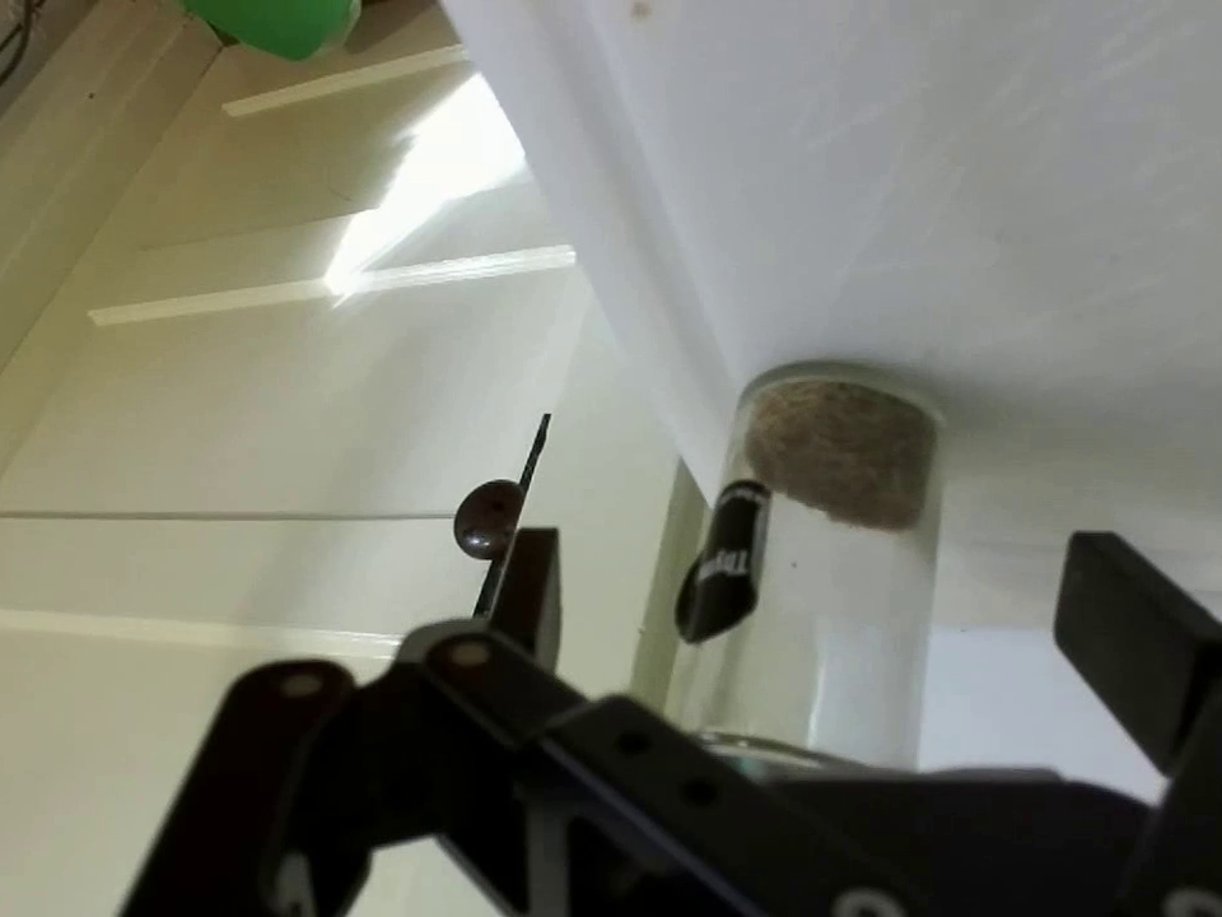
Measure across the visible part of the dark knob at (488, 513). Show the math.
True size ~ 5.4 cm
Endpoints: (473, 557), (499, 481)
Size in pixels = sqrt((499 - 473)**2 + (557 - 481)**2) = 80 px
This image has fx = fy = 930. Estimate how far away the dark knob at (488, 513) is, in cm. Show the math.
Distance = focal length * true size / size in pixels = 930 * 5.4 / 80 = 62.8 cm
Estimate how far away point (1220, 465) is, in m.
0.186
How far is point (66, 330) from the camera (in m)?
1.158
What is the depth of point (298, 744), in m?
0.097
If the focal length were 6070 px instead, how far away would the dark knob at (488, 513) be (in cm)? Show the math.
Distance = focal length * true size / size in pixels = 6070 * 5.4 / 80 = 409.7 cm
